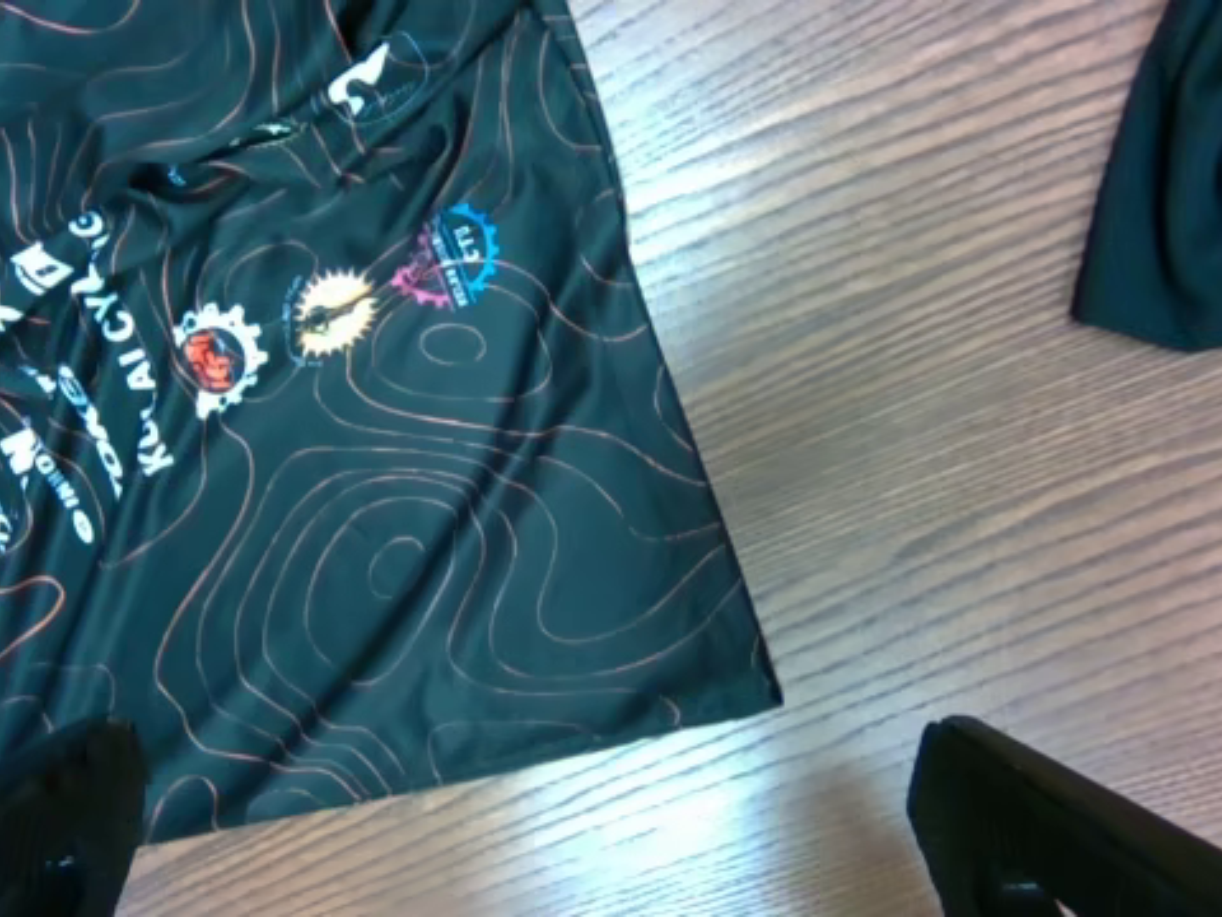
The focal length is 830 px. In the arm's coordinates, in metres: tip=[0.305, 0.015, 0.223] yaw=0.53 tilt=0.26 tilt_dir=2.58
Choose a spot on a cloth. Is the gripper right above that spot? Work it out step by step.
Cloth: at (210, 459)
Where the gripper would land: (604, 432)
Gap right in the image: about -0.165 m
Gap up in the image: about -0.017 m
Image right, in the arm's axes = (cos(yaw), sin(yaw)) = (cos(0.53), sin(0.53)) = (0.863, 0.506)
Image up, in the arm's axes = (-sin(yaw), cos(yaw)) = (-0.506, 0.863)
Move = gap right * image right + gap up * image up = -0.165 * (0.863, 0.506) + (-0.017) * (-0.506, 0.863) = (-0.134, -0.098) m
New position = tip + move = (0.305, 0.015) + (-0.134, -0.098) = (0.171, -0.083) m
Length of the move = sqrt((-0.134)^2 + (-0.098)^2) = 0.166 m
Lined up (within 0.02 m)? 0.166 >= 0.02, so no
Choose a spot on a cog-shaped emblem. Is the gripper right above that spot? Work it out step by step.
Cog-shaped emblem: at (220, 342)
Where the gripper would land: (604, 432)
Gap right in the image: about -0.157 m
Gap up in the image: about 0.032 m
Image right, in the arm's axes = (cos(yaw), sin(yaw)) = (cos(0.53), sin(0.53)) = (0.863, 0.506)
Image up, in the arm's axes = (-sin(yaw), cos(yaw)) = (-0.506, 0.863)
Move = gap right * image right + gap up * image up = -0.157 * (0.863, 0.506) + 0.032 * (-0.506, 0.863) = (-0.152, -0.052) m
New position = tip + move = (0.305, 0.015) + (-0.152, -0.052) = (0.153, -0.037) m
Length of the move = sqrt((-0.152)^2 + (-0.052)^2) = 0.161 m
Lined up (within 0.02 m)? 0.161 >= 0.02, so no
